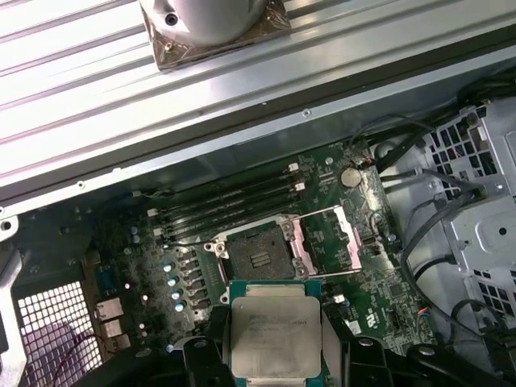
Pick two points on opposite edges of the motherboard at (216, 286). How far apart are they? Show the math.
True size ≈ 29.8 cm
Endpoints: (101, 316), (398, 241)
Size in pixels = √((398 - 101)² + (316 - 241)²) = 306 px
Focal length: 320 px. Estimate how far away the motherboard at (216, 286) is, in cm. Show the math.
Depth = focal length × true size / size in pixels = 320 × 29.8 / 306 = 31.2 cm
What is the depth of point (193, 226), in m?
0.330
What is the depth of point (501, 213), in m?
0.245
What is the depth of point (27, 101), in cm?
36.9
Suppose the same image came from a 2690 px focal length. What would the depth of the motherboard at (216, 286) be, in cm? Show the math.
Depth = focal length × true size / size in pixels = 2690 × 29.8 / 306 = 262.0 cm
